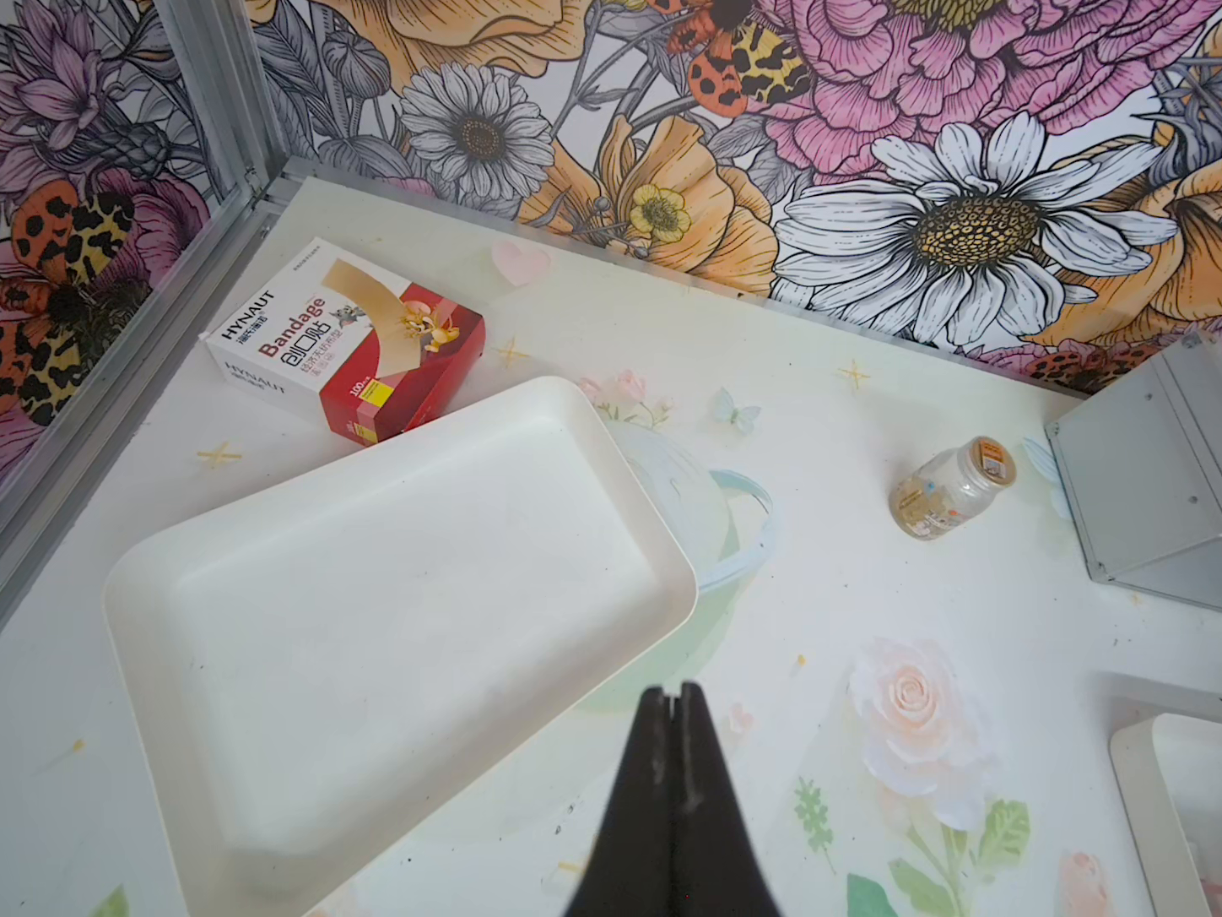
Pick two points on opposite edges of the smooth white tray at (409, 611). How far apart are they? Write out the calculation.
Actual size ≈ 18.8 cm
Opposite edges: (327, 464), (460, 790)
Size in the image = √((460 − 327)² + (790 − 464)²) = 352 px
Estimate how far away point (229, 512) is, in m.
0.315
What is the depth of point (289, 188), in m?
0.504
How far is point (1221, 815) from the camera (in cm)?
43.4
